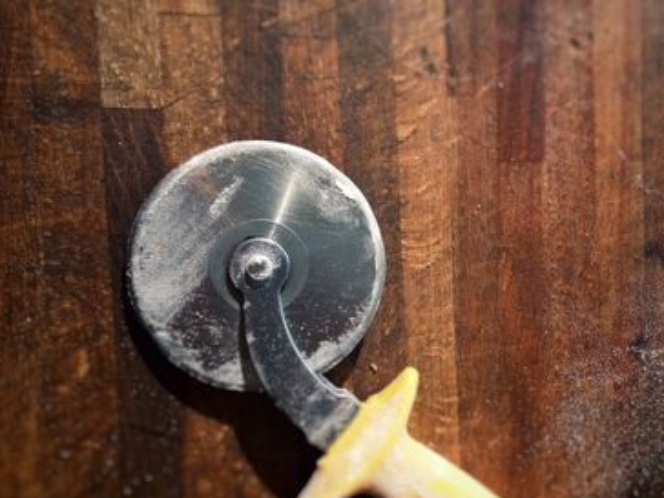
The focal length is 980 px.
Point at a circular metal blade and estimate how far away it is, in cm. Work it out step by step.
Pixel: (234, 217)
Opposite edges: (128, 280), (380, 234)
Size in the image = √((380 − 128)² + (280 − 234)²) = 256 px
Physical size ≈ 10.3 cm
Depth = focal length × physical size ÷ size in the image = 980 × 10.3 ÷ 256 = 39.4 cm
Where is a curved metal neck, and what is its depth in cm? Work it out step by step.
Pixel: (281, 349)
Opposite edges: (239, 245), (327, 446)
Size in the image = √((327 − 239)² + (446 − 245)²) = 219 px
Physical size ≈ 8.6 cm
Depth = focal length × physical size ÷ size in the image = 980 × 8.6 ÷ 219 = 38.5 cm
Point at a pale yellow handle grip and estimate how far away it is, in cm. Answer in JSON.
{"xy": [393, 462], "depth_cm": 37.9}
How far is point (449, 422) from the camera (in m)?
0.42
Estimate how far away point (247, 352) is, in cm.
39.5
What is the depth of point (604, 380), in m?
0.43
